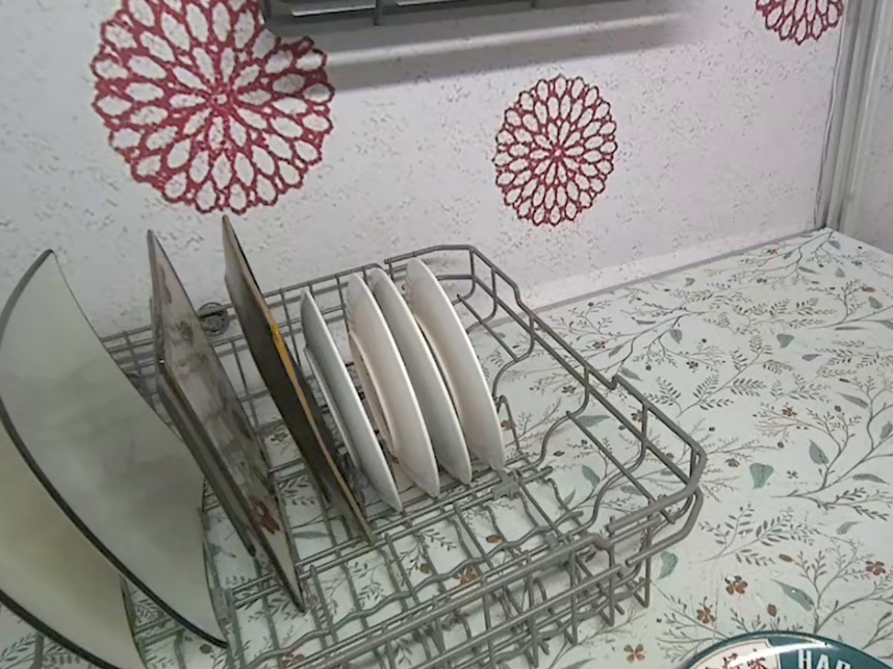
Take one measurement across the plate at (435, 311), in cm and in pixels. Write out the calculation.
Actual size ≈ 17.1 cm
Edge pixels: (413, 259), (500, 468)
Apparent size = √((500 - 413)² + (468 - 259)²) = 226 px
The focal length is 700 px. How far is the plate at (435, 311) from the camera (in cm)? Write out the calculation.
Depth = focal length · actual size / apparent size = 700 · 17.1 / 226 = 53.0 cm
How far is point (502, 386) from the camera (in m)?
0.728
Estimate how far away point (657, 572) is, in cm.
51.8
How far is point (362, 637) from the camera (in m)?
0.483
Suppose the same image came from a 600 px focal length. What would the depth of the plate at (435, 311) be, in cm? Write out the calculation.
Depth = focal length · actual size / apparent size = 600 · 17.1 / 226 = 45.4 cm
